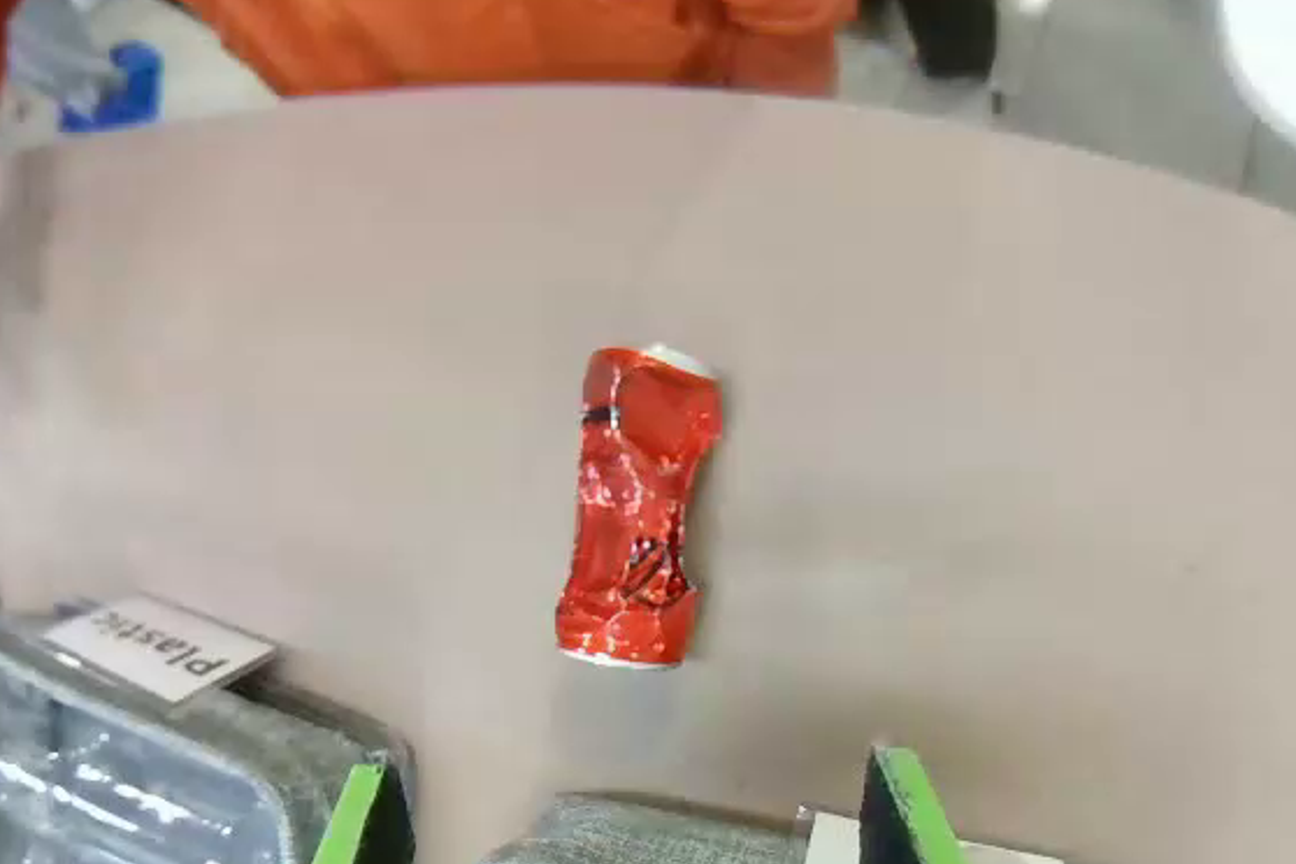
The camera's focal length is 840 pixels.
### i wonder if the red can is wider than 3 centimeters
A) Yes B) No
A

### What is the maximum extent of the red can?
A) 87.0 centimeters B) 45.5 centimeters C) 23.8 centimeters D) 12.4 centimeters
D

### What is the depth value of the desk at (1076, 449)?
A) 18.0 centimeters B) 30.9 centimeters
B

